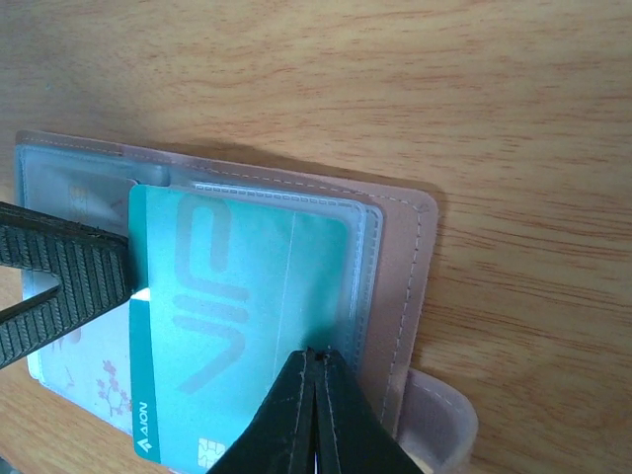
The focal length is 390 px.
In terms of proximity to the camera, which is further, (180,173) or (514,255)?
(180,173)

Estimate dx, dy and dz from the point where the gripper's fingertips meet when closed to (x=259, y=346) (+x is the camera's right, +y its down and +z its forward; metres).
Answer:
(-0.014, -0.005, 0.003)

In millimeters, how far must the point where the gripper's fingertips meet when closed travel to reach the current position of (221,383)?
28

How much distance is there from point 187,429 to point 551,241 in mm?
107

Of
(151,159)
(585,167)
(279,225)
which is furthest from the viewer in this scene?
(151,159)

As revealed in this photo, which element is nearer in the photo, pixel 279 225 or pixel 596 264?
pixel 596 264

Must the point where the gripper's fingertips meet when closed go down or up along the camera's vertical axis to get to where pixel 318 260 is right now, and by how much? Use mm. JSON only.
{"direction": "up", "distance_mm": 28}

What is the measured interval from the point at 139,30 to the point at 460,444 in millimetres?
139

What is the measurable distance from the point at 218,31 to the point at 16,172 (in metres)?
0.09

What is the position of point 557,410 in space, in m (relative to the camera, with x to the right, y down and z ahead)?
(0.049, 0.035, 0.077)

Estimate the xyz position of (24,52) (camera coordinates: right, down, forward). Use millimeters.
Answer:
(-108, -68, 144)

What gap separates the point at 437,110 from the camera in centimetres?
7.9

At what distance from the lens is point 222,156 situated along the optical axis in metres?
0.11

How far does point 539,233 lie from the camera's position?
0.242ft

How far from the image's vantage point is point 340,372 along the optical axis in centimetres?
7.7

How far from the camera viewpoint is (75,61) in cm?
13.1

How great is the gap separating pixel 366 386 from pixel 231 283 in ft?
0.14

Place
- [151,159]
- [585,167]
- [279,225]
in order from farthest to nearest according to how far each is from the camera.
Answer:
[151,159] → [279,225] → [585,167]

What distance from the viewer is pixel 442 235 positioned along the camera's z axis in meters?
0.08

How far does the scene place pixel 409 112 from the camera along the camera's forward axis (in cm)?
8.2

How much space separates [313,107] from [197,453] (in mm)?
103

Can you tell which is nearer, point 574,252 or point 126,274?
point 574,252

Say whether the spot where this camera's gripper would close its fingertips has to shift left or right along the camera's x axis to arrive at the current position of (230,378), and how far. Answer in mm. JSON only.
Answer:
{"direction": "left", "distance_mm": 23}

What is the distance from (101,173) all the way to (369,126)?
3.26 inches

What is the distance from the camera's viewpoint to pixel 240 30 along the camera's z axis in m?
0.10

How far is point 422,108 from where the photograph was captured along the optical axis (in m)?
0.08

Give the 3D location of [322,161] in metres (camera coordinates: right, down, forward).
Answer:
(0.002, -0.017, 0.093)
